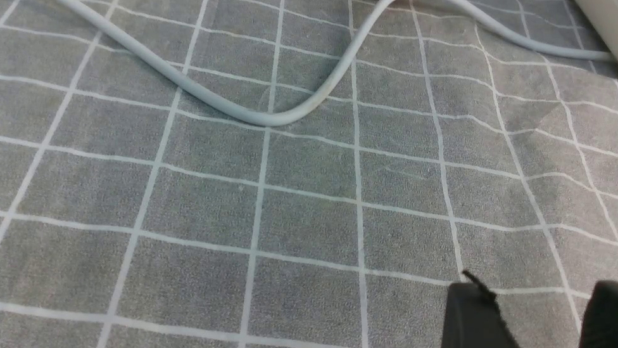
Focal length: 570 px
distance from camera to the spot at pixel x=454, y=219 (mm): 291
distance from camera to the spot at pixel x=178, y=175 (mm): 266
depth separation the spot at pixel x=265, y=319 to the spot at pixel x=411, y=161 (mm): 84
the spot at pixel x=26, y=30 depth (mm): 307
